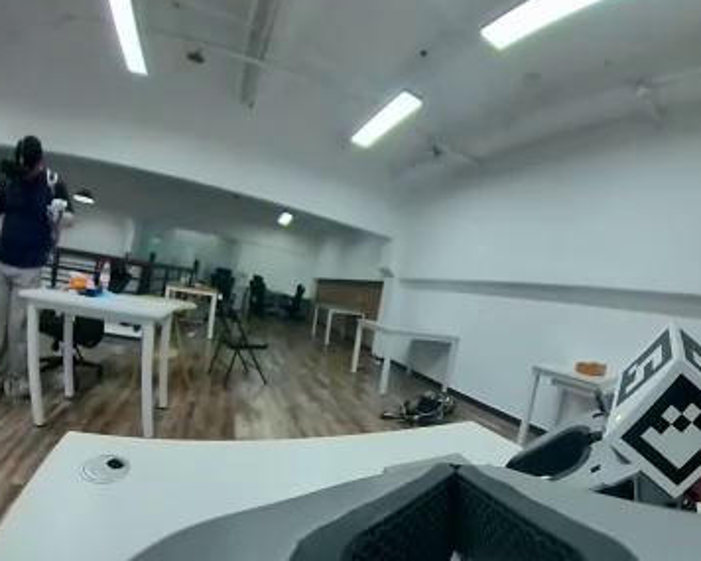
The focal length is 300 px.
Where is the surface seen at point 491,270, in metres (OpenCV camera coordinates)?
(1.515, -0.137, 3.029)

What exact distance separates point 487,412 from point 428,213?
296.2 cm

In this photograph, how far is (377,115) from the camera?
9.392 feet

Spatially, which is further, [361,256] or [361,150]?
[361,256]

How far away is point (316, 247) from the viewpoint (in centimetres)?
690.1

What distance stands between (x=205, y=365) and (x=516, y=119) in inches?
162.73

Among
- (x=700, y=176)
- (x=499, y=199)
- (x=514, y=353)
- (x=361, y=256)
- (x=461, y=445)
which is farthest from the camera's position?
(x=361, y=256)

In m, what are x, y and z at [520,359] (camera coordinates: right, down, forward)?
(1.629, 0.763, 2.511)

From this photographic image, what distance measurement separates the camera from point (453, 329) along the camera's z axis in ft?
11.462

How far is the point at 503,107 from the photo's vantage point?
2.685 metres

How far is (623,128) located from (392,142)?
2.996 metres

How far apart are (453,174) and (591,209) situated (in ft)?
7.358

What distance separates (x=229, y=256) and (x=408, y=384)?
4.595 metres

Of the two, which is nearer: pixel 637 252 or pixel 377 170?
pixel 637 252

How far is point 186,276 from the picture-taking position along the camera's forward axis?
5507 mm

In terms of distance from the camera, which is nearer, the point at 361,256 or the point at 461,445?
the point at 461,445

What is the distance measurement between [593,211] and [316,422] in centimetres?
293.3

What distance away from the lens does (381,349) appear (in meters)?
4.856

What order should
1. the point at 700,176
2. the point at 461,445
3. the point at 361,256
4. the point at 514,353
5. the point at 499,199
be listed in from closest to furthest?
the point at 461,445
the point at 700,176
the point at 514,353
the point at 499,199
the point at 361,256

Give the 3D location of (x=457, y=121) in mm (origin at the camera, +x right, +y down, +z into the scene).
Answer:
(1141, -1919, 3205)

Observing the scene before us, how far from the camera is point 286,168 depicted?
4.355 meters

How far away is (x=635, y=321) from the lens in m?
1.566

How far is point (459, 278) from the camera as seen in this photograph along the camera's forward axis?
3.484 meters
